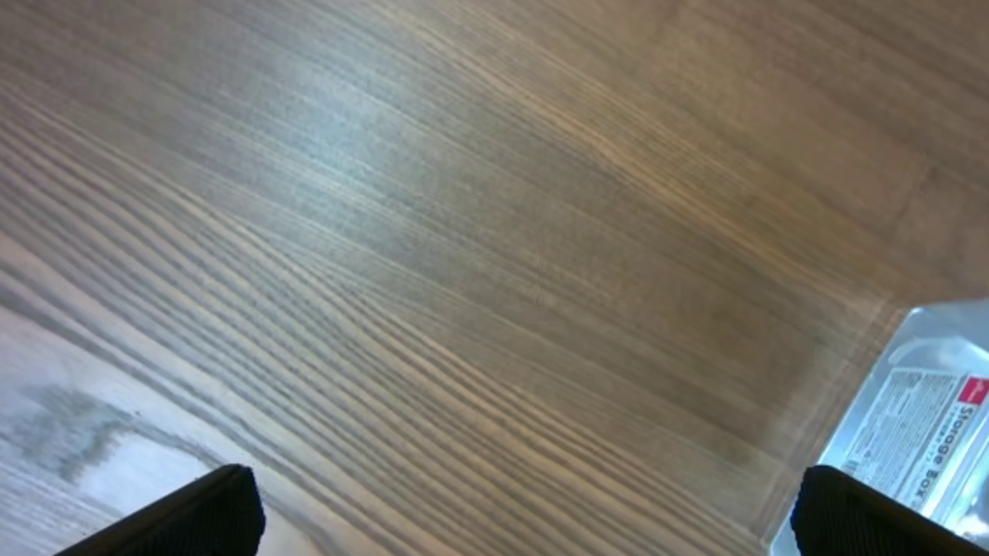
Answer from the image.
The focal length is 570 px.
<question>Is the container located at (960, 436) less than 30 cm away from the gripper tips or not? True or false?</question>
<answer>True.</answer>
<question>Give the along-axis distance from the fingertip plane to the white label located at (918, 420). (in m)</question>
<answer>Approximately 0.124 m.</answer>
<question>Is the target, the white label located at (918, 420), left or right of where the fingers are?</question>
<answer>Right.</answer>
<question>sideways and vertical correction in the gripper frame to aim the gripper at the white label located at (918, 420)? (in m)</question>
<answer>Right by 0.167 m; down by 0.085 m.</answer>
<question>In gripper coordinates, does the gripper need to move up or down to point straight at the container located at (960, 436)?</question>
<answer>Down.</answer>
